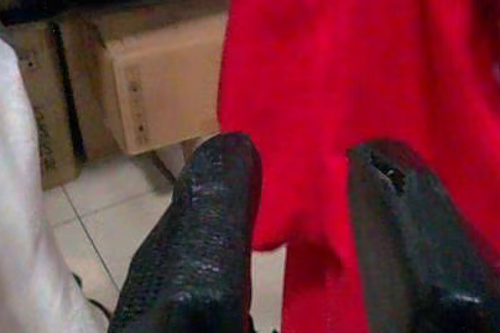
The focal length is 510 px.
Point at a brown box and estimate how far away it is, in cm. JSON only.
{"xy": [157, 48], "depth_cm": 86.9}
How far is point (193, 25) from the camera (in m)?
0.906
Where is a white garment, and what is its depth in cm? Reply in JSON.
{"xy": [15, 302], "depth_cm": 34.1}
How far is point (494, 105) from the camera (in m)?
0.211
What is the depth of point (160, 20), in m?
0.917
